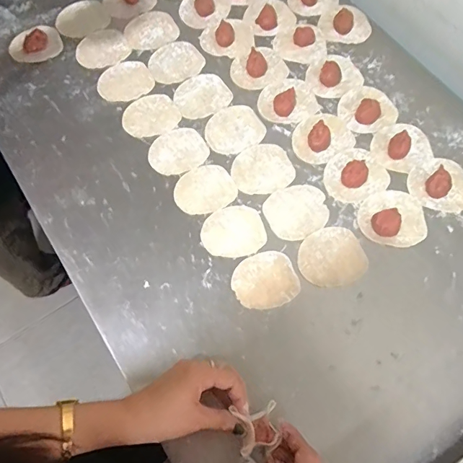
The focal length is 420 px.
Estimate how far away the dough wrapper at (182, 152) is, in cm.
58.2
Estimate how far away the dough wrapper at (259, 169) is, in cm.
56.9
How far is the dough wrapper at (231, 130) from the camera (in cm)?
59.8
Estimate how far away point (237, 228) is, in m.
0.532
